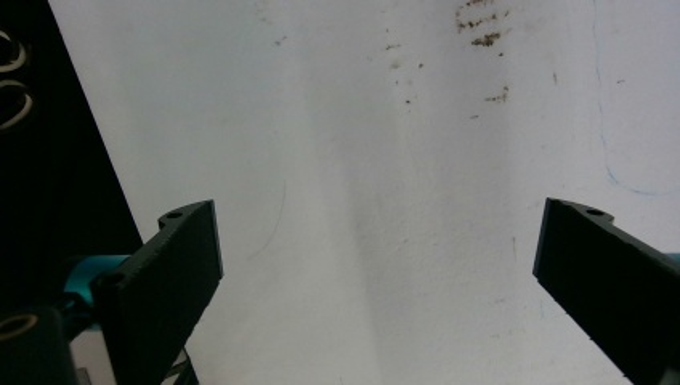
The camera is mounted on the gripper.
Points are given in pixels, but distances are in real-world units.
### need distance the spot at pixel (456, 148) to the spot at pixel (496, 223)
About 0.057 meters apart.

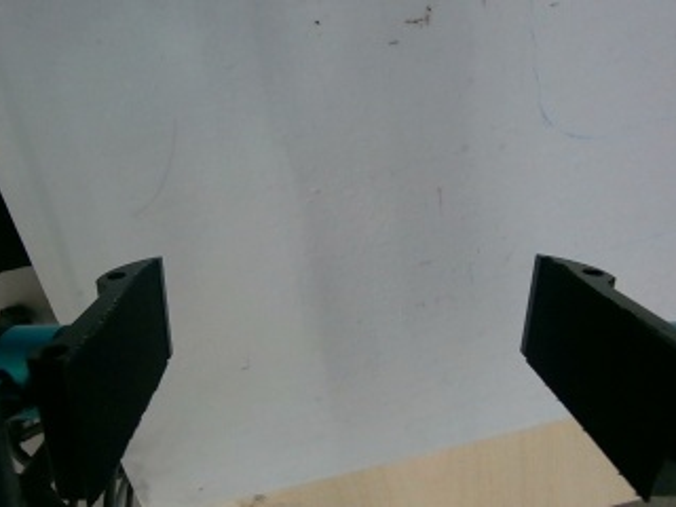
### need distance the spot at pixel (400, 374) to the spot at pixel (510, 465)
About 0.141 meters apart.

